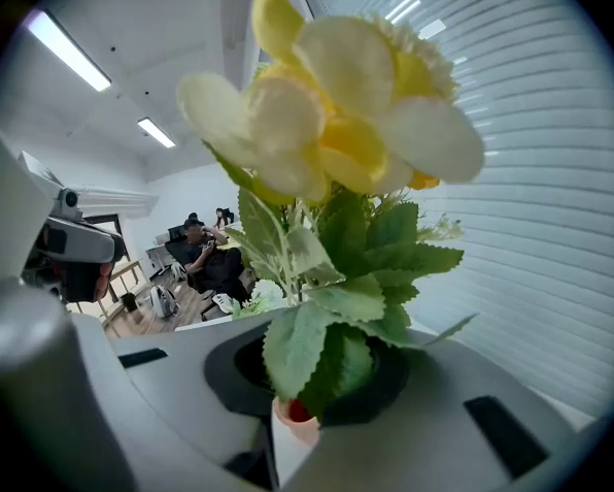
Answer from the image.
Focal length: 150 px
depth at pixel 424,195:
23 cm
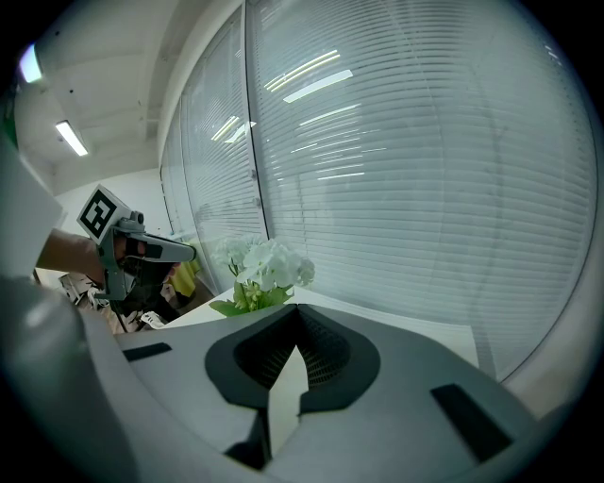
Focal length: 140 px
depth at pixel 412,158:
23 cm
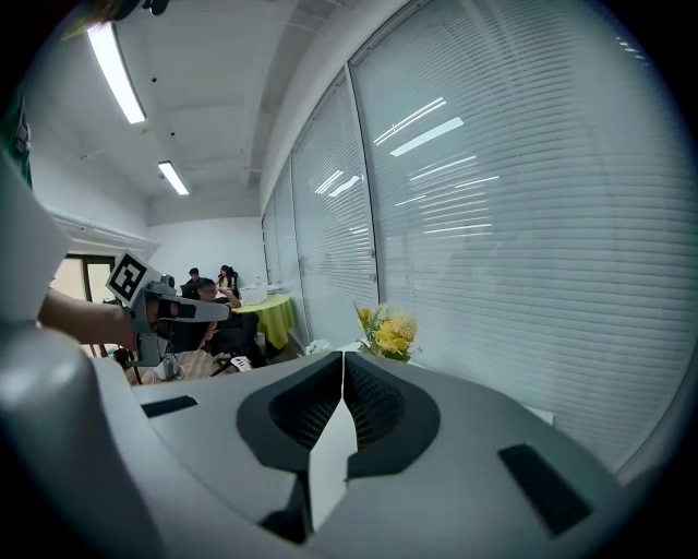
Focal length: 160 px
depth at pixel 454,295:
46 cm
